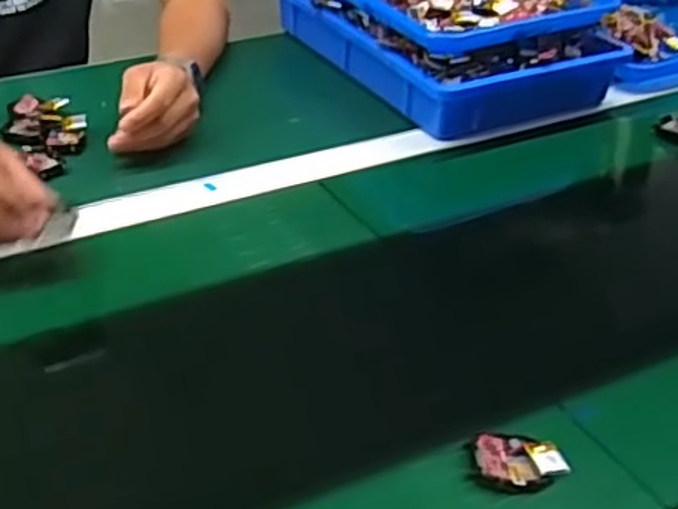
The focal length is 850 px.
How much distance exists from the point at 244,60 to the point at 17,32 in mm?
289

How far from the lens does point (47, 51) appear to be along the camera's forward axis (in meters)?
1.034

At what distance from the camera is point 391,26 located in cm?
87.4

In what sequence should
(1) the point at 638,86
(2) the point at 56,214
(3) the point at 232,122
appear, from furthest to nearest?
(1) the point at 638,86 → (3) the point at 232,122 → (2) the point at 56,214

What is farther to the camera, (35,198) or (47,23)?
(47,23)

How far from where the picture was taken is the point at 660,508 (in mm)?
532

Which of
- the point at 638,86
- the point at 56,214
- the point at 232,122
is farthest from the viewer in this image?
the point at 638,86

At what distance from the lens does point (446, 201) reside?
0.893 meters

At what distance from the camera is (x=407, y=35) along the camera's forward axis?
858 millimetres

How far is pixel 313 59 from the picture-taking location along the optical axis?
3.275 feet

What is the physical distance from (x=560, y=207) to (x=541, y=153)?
0.726 meters

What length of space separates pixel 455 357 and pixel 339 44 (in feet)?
3.568

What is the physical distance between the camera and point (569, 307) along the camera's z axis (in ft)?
5.842

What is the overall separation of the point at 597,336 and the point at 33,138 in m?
1.294

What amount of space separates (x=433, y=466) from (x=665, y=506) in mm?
134

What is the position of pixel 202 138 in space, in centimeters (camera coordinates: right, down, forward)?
(-13.9, -11.8, 83.7)

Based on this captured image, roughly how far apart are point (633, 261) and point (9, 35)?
119.0cm

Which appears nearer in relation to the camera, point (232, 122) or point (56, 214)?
point (56, 214)

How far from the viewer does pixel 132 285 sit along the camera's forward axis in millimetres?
658

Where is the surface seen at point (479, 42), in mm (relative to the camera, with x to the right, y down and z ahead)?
(133, -210, 852)

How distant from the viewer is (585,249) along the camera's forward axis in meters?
1.708

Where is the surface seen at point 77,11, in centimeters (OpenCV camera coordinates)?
(-33.6, -31.2, 104.3)
